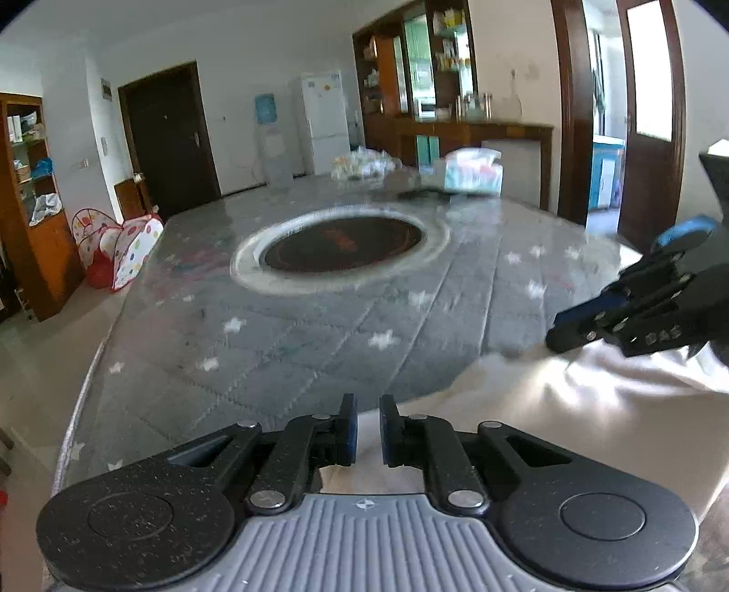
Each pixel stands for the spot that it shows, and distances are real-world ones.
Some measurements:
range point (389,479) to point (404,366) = 0.112 m
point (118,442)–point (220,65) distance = 4.514 m
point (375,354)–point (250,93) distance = 4.383 m
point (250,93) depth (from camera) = 3.297 m
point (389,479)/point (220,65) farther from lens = point (220,65)
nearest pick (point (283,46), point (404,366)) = point (404,366)
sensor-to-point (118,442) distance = 0.196 m
